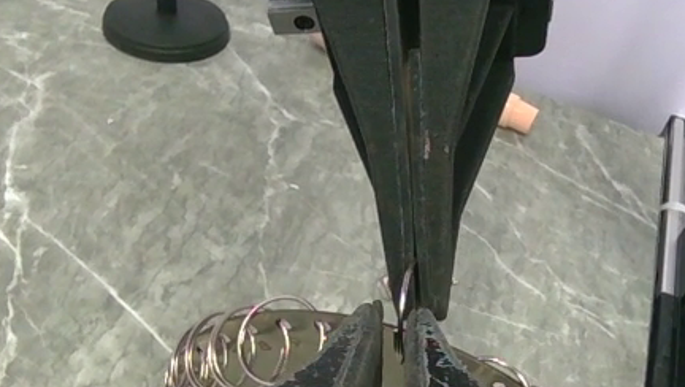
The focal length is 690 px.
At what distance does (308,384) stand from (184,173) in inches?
17.28

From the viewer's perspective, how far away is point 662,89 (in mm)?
675

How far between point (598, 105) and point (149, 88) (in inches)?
17.60

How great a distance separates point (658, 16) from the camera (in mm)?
637

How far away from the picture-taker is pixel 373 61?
0.461 feet

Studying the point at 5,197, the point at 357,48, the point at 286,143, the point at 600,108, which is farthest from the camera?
the point at 600,108

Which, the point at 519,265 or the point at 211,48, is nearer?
the point at 519,265

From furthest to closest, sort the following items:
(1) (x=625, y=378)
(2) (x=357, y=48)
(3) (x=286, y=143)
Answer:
(3) (x=286, y=143) → (1) (x=625, y=378) → (2) (x=357, y=48)

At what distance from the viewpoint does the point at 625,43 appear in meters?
0.664

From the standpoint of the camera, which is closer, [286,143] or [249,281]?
[249,281]

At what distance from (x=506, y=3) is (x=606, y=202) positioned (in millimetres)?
442

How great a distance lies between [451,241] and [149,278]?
325 millimetres

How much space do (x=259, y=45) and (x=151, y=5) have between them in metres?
0.103

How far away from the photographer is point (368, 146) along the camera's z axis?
0.479 feet

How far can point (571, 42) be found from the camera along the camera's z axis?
68.6 centimetres

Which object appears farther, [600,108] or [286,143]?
[600,108]

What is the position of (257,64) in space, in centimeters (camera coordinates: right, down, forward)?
(-7.5, -11.7, 64.7)

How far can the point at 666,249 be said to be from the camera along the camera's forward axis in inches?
20.60

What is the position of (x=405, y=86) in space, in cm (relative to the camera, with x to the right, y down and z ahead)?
(1.3, -2.2, 14.2)

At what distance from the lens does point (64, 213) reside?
1.559ft

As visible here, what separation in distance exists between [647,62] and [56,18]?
561mm

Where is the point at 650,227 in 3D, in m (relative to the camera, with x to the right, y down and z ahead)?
(0.259, 0.028, 0.548)

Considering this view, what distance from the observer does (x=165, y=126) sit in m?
0.560
